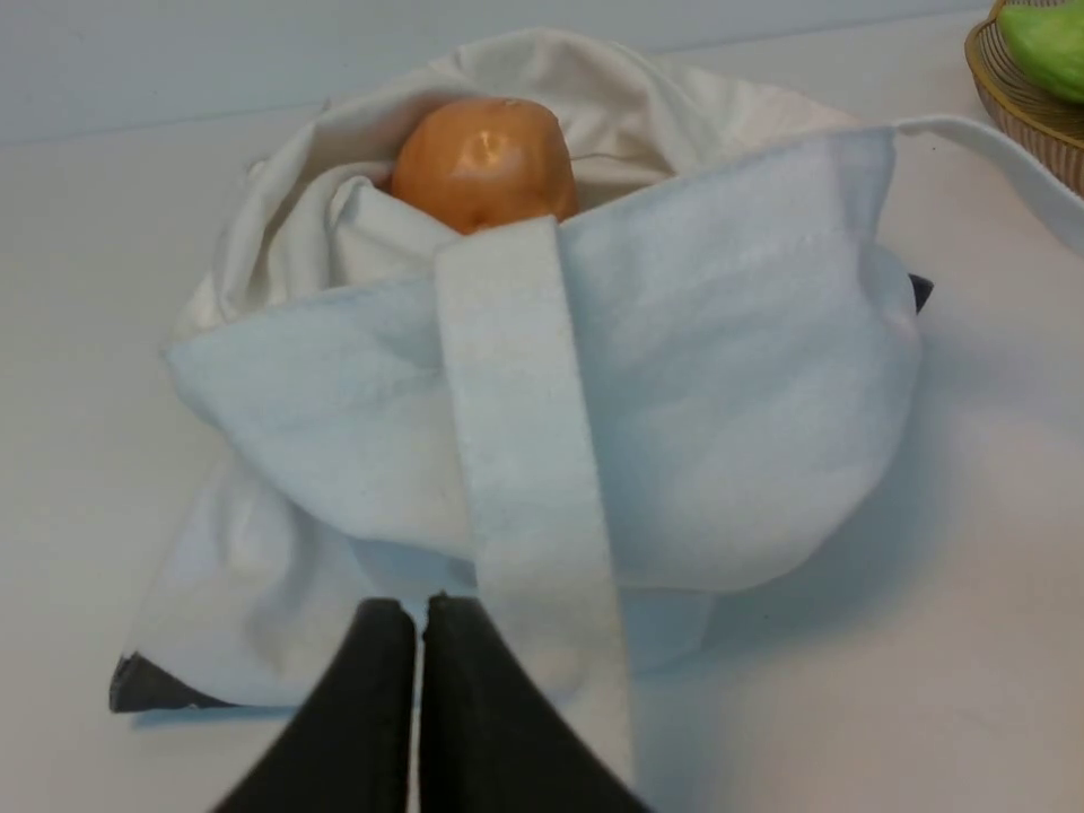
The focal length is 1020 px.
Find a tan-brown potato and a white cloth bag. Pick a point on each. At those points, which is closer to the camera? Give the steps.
Tan-brown potato: pixel (486, 177), depth ≈ 29.7 cm
White cloth bag: pixel (687, 374), depth ≈ 21.8 cm
Depths: 21.8 < 29.7
Closer: white cloth bag
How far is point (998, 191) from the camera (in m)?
0.406
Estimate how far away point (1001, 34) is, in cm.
44.6
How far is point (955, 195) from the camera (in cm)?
40.6
